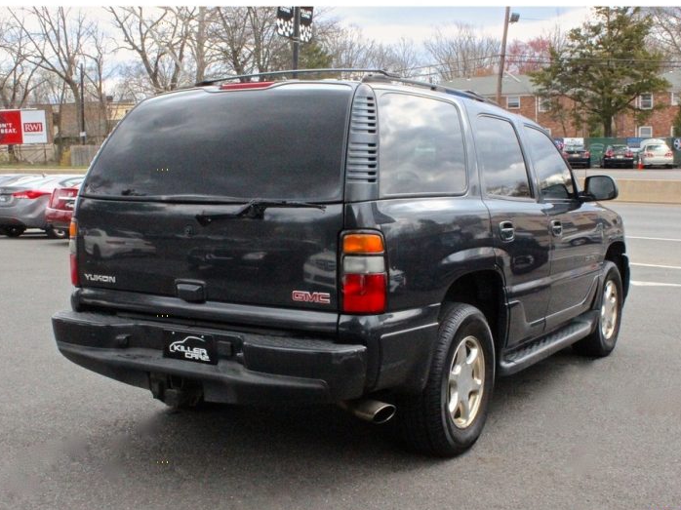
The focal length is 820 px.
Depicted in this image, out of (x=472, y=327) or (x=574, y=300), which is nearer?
(x=472, y=327)

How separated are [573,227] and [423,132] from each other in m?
1.93

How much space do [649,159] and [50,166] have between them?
36.5 metres

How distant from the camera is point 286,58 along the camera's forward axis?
1693 inches

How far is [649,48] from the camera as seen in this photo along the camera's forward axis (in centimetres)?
6155

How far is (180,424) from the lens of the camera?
4.93 m

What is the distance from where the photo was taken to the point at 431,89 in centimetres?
475

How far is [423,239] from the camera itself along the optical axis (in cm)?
402

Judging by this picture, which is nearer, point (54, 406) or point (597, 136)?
point (54, 406)

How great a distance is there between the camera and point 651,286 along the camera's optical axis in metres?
10.1

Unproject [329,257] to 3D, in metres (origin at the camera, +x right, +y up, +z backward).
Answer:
(-0.05, -0.01, -3.76)

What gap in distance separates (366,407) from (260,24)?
41942mm

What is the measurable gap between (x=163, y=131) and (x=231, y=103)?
43cm

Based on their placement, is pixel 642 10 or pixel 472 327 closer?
pixel 472 327

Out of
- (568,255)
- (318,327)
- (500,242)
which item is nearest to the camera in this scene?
(318,327)

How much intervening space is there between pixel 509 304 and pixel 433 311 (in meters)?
0.91

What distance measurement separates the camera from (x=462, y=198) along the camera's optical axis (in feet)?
14.7

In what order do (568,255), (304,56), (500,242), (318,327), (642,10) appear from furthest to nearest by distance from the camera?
(642,10) → (304,56) → (568,255) → (500,242) → (318,327)

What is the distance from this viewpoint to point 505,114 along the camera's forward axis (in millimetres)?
5490

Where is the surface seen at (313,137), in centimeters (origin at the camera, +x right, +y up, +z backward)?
(-13, 57, -395)

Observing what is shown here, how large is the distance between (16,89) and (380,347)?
73285mm

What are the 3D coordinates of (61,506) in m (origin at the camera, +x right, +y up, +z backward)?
(-1.28, -1.16, -3.76)

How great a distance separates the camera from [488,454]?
4.45 meters
